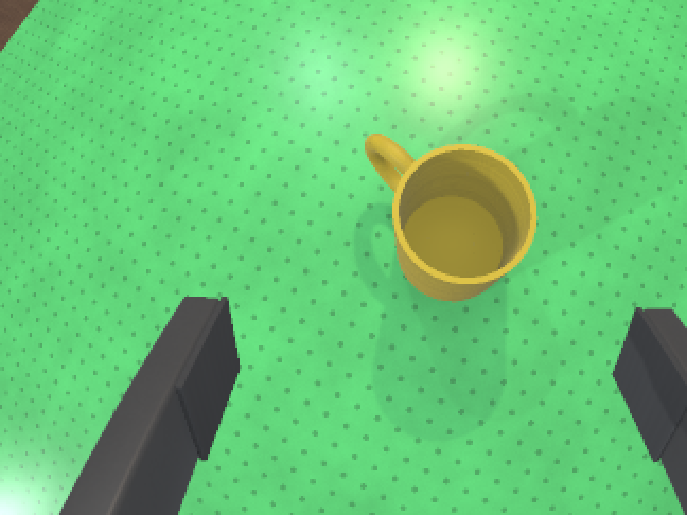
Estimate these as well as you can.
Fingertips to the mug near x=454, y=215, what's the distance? around 209mm
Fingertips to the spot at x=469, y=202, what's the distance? around 213mm
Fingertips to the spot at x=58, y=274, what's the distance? around 329mm
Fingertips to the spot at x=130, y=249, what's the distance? around 283mm
